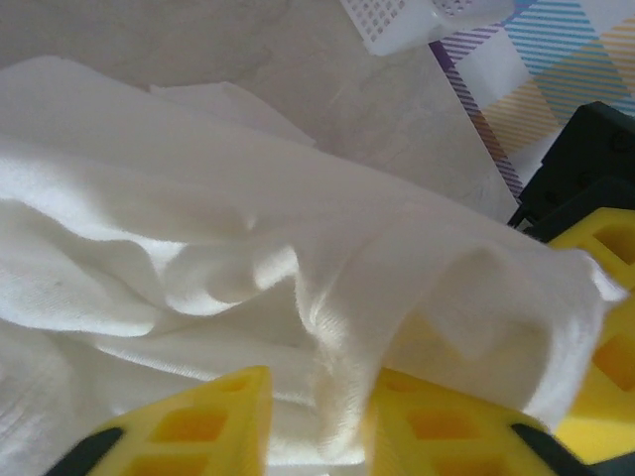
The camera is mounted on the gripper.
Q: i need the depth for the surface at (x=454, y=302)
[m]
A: 0.076 metres
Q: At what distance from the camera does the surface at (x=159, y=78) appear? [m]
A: 0.304 metres
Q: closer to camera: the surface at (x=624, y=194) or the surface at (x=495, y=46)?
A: the surface at (x=624, y=194)
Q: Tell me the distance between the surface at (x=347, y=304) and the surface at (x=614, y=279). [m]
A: 0.064 metres
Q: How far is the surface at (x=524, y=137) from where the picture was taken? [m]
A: 0.619 metres
